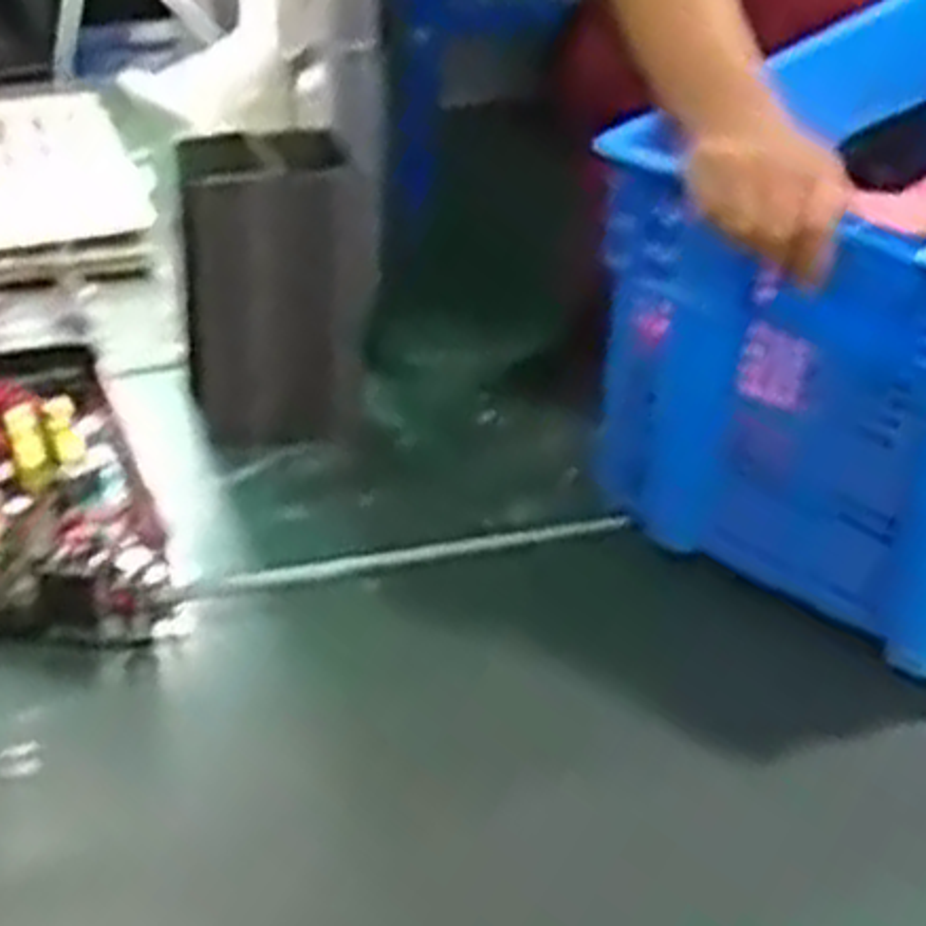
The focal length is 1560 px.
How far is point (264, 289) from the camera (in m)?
1.240
